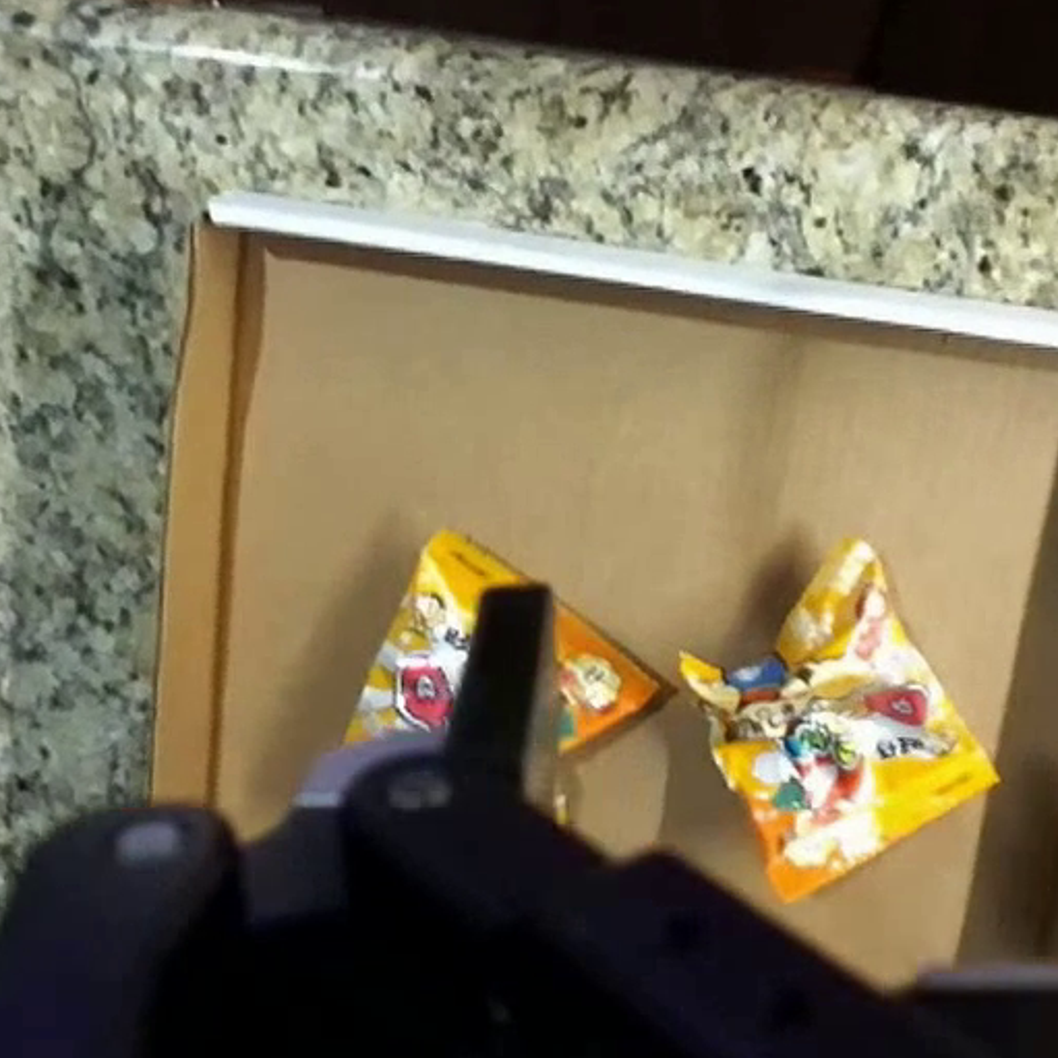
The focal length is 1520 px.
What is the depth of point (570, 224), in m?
0.498
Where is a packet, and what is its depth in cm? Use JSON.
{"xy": [845, 748], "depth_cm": 52.1}
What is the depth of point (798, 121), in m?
0.489
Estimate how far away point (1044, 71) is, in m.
1.317
